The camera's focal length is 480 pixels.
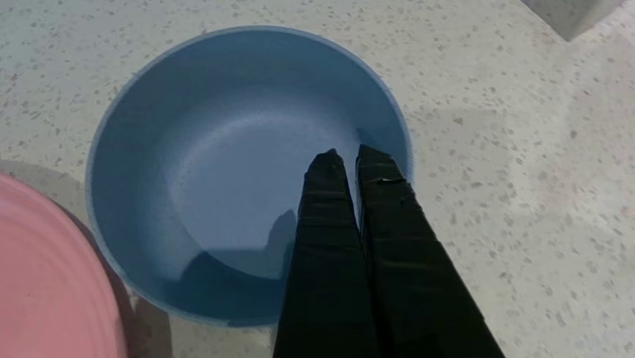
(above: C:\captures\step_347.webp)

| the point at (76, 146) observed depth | 9.2 in |
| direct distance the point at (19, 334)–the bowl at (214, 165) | 4.0 in |
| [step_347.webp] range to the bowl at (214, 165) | 8.4 in |
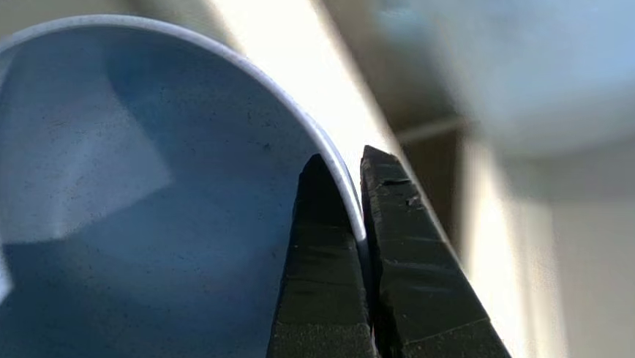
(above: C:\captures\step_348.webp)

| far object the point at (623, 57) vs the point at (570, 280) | the point at (623, 57) |
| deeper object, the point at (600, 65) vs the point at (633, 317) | the point at (600, 65) |
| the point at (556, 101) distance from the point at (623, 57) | 5.1 in |
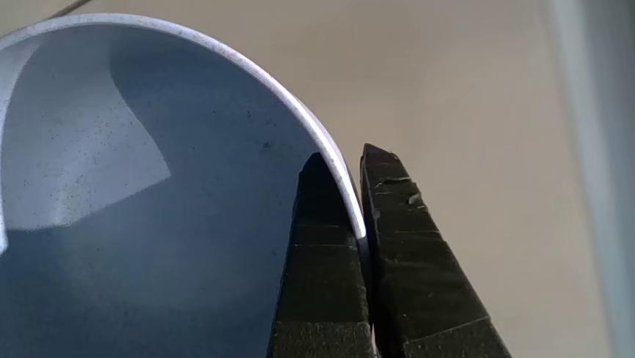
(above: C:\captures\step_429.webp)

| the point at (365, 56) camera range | 9.4 in |
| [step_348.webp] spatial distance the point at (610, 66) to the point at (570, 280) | 17.7 in |
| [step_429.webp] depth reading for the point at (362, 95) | 9.8 in |
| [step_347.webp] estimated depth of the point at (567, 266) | 8.0 in |
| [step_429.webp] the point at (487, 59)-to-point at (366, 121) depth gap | 1.3 in |
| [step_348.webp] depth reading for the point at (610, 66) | 33.7 in |
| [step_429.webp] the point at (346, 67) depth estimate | 9.7 in |
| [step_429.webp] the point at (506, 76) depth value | 8.8 in |
